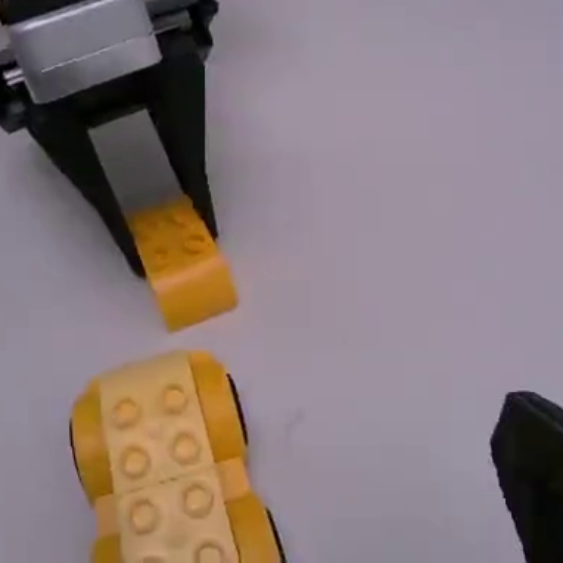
> What's the orange block's width? I need it in centimetres.
3.1 cm
> Need depth of the orange block from the camera. I need it in centimetres.
24.1 cm
> Measure longest side of the orange block. I need it in centimetres.
5.4 cm
